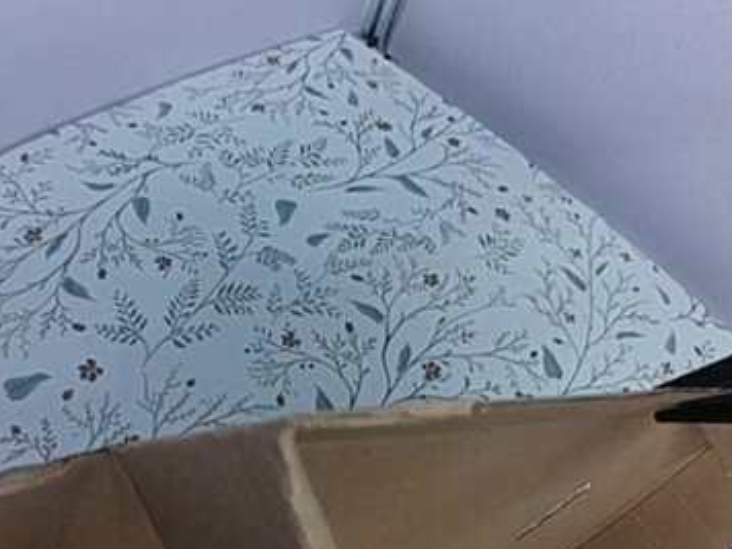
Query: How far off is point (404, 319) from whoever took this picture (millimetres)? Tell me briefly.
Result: The photo places point (404, 319) at a depth of 538 mm.
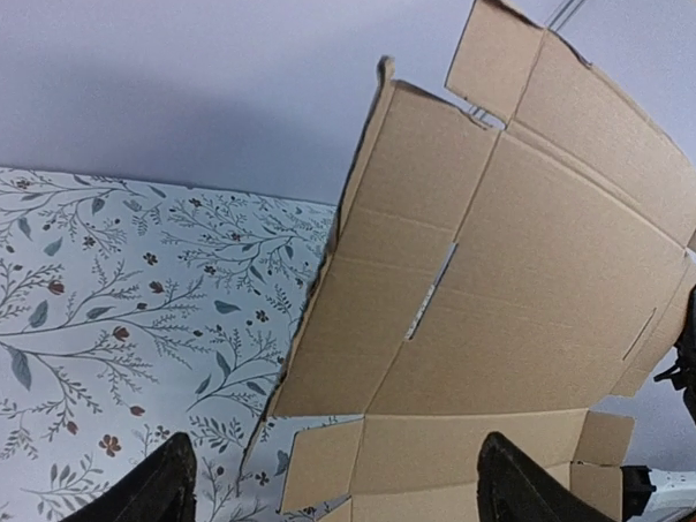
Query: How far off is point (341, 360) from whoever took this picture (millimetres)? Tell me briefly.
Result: The photo places point (341, 360) at a depth of 196 mm.
